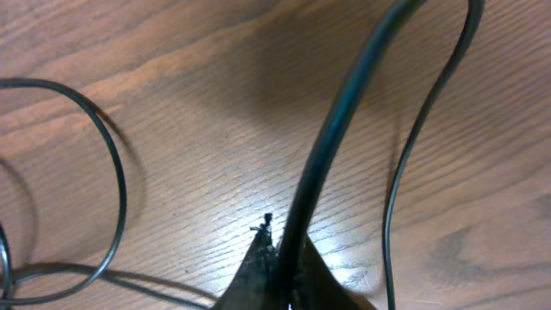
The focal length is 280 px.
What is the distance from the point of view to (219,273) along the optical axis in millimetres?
205

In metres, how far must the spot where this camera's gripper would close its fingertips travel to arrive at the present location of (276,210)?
0.105

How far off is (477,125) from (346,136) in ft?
0.291

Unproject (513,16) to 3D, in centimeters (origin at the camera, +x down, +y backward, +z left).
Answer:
(-9.0, -18.3, -15.9)

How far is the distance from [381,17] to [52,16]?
229 millimetres

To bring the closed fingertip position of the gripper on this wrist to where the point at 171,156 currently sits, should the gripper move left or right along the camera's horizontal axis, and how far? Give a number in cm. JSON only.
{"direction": "left", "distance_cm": 7.3}

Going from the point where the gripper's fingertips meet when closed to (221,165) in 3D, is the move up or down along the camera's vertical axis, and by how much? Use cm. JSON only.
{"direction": "up", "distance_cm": 2.6}

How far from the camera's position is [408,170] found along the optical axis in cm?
19.3

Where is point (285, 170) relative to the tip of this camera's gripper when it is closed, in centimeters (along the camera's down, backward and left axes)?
(-2.3, -10.3, -0.9)

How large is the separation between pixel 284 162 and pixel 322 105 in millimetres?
47

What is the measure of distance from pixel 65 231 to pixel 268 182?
15.9cm

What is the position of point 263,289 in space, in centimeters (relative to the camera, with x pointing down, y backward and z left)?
(3.3, -6.6, 0.2)

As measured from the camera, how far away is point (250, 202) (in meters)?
0.201

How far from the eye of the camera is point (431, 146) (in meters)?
0.191

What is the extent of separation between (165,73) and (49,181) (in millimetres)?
120

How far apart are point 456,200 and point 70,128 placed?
282mm

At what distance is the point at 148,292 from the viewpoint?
0.686 feet

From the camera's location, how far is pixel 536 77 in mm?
185

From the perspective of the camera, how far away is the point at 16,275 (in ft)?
0.701

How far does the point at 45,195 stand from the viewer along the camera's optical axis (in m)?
0.208

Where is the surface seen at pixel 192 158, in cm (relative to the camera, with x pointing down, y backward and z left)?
(0.4, -20.1, 5.8)

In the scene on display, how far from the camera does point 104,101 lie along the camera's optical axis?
20.2cm
